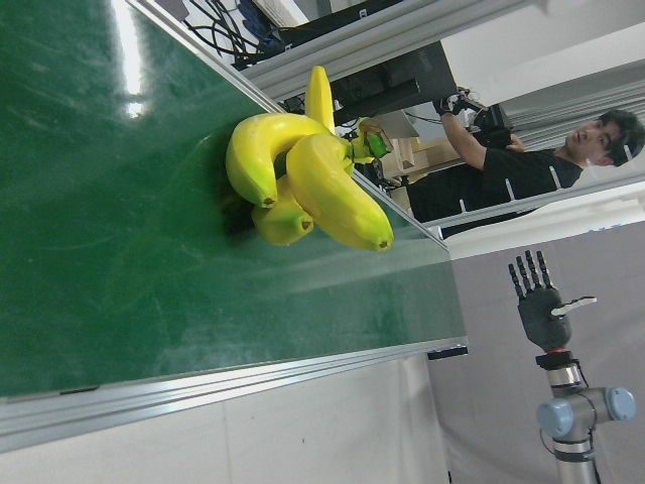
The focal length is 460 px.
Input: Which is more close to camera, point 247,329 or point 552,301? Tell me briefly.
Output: point 247,329
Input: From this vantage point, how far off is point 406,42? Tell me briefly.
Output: Somewhere near 584 millimetres.
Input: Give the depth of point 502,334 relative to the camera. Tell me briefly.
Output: About 1575 millimetres.
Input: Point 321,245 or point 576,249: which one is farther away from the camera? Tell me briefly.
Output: The more distant is point 576,249.
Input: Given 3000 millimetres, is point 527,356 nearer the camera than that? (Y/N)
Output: Y.
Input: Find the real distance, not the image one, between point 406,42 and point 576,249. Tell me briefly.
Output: That's roughly 1200 millimetres.
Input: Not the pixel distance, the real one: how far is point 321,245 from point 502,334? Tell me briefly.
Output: Approximately 1240 millimetres.
